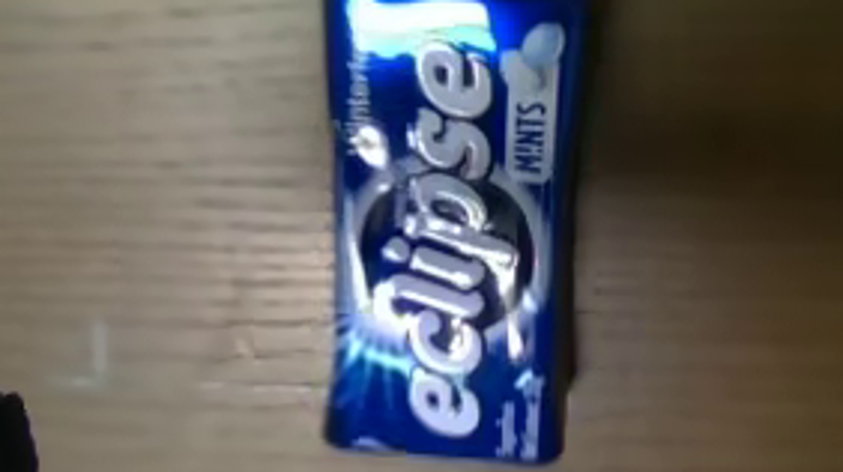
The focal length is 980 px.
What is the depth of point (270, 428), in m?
0.18
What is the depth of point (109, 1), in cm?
16.5
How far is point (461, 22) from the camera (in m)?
0.14
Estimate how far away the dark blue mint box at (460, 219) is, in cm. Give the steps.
Actual span ~ 3.5 cm
Opposite edges: (335, 215), (568, 224)
Apparent span = sqrt((568 - 335)**2 + (224 - 215)**2) = 233 px
Depth = focal length * actual span / apparent span = 980 * 3.5 / 233 = 14.7 cm
